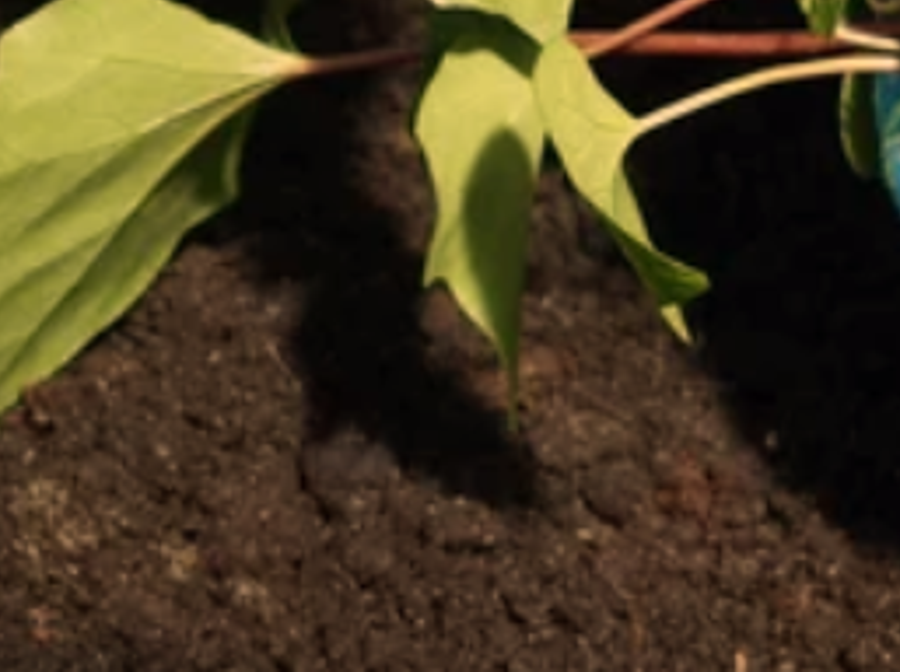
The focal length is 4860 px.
depth at the reddish plant stem at [607, 43] (centimeters) = 60
measured depth of the spot at pixel [29, 285] (centimeters) = 61
the spot at pixel [334, 134] camera depth (centimeters) = 67
estimated depth of the spot at pixel [383, 407] (centimeters) = 64
the spot at pixel [204, 334] camera depth (centimeters) = 65
